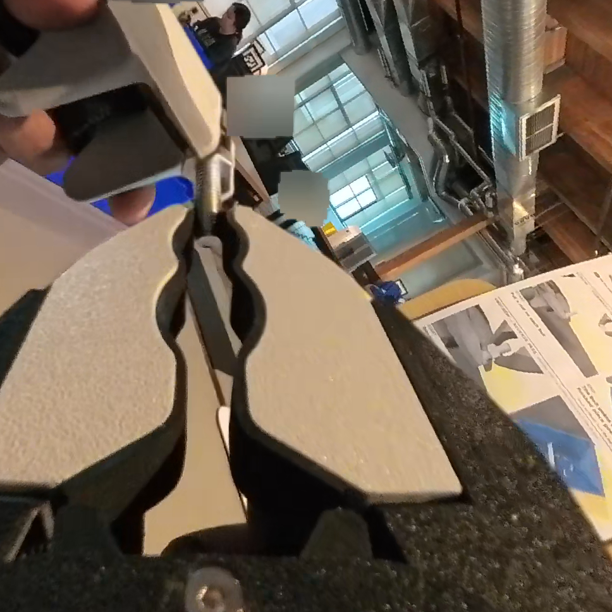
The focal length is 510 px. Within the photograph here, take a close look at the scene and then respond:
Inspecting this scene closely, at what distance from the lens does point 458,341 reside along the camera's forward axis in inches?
27.86

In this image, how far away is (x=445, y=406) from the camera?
0.262ft

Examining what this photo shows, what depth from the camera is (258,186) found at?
118.05 inches

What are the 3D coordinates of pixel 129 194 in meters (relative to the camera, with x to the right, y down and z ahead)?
(-0.067, -0.042, 0.175)

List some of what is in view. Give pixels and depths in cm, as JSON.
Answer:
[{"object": "nut", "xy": [220, 170], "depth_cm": 13.8}]

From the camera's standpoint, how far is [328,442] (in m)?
0.07

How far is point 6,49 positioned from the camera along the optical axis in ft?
0.46

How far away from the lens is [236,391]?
0.08 meters

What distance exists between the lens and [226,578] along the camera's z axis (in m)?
0.05

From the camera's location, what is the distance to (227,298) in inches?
35.41
